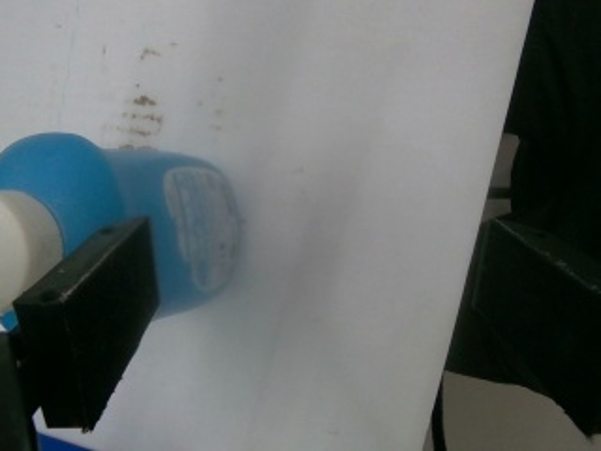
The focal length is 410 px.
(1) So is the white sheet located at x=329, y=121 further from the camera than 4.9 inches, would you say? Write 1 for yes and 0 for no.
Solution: 1
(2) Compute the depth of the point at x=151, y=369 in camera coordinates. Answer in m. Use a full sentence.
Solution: Along the camera's viewing axis, the point at x=151, y=369 is 0.292 metres out.
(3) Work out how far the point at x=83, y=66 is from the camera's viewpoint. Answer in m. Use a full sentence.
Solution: Seen from the camera, the point at x=83, y=66 lies at a depth of 0.282 metres.
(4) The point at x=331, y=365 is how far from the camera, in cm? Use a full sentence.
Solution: From where the picture was taken, the point at x=331, y=365 is about 28.2 centimetres away.
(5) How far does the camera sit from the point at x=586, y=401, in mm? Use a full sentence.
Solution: The camera is separated from the point at x=586, y=401 by 74 millimetres.
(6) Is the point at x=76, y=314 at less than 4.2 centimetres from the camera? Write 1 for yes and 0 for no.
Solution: 0
